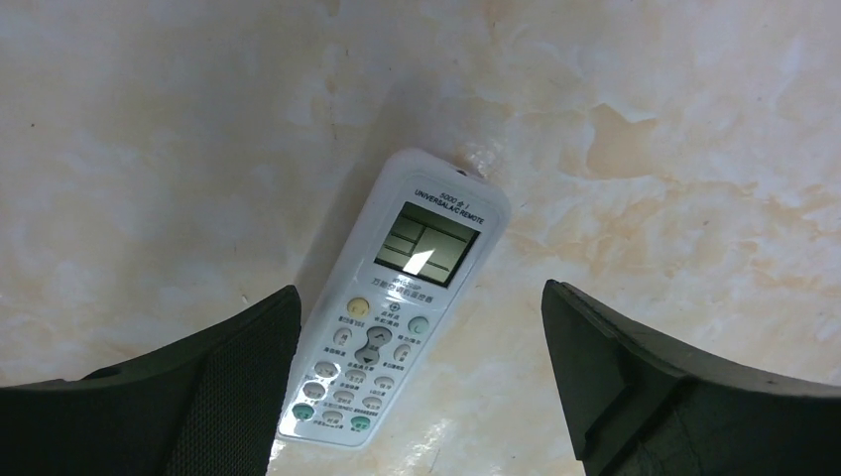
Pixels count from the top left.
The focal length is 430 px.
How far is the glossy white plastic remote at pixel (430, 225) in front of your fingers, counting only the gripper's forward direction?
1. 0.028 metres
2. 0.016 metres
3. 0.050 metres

2

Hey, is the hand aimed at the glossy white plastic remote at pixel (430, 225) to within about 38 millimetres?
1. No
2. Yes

2

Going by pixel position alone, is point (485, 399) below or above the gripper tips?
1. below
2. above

1

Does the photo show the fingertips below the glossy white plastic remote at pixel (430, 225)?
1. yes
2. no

1

